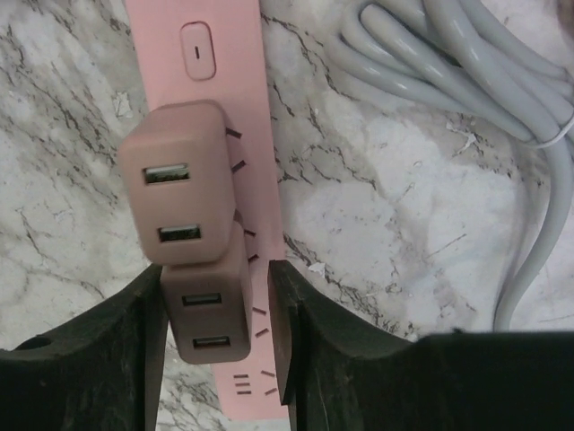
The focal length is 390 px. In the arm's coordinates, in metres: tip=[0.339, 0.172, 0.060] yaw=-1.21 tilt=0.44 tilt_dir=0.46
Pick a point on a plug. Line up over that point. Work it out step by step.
Plug: at (174, 152)
Spot straight below the gripper: (221, 266)
Offset right in the picture ≈ -0.009 m
Offset up in the picture ≈ 0.054 m
Picture right, in the arm's axes = (cos(yaw), sin(yaw)) = (cos(-1.21), sin(-1.21)) = (0.353, -0.936)
Picture up, in the arm's axes = (-sin(yaw), cos(yaw)) = (0.936, 0.353)
Move = offset right × picture right + offset up × picture up = -0.009 × (0.353, -0.936) + 0.054 × (0.936, 0.353) = (0.047, 0.027) m
Target = tip + move = (0.339, 0.172) + (0.047, 0.027) = (0.386, 0.199) m
Length of the move = √(0.047² + 0.027²) = 0.054 m
Lined up before the move (within 0.02 m)? 0.054 ≥ 0.02, so no
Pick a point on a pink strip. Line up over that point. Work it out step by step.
Pink strip: at (235, 87)
Spot straight below the gripper: (221, 266)
Offset right in the picture ≈ 0.005 m
Offset up in the picture ≈ 0.064 m
Picture right, in the arm's axes = (cos(yaw), sin(yaw)) = (cos(-1.21), sin(-1.21)) = (0.353, -0.936)
Picture up, in the arm's axes = (-sin(yaw), cos(yaw)) = (0.936, 0.353)
Move = offset right × picture right + offset up × picture up = 0.005 × (0.353, -0.936) + 0.064 × (0.936, 0.353) = (0.062, 0.018) m
Target = tip + move = (0.339, 0.172) + (0.062, 0.018) = (0.401, 0.190) m
Length of the move = √(0.062² + 0.018²) = 0.065 m
Lined up before the move (within 0.02 m)? 0.065 ≥ 0.02, so no
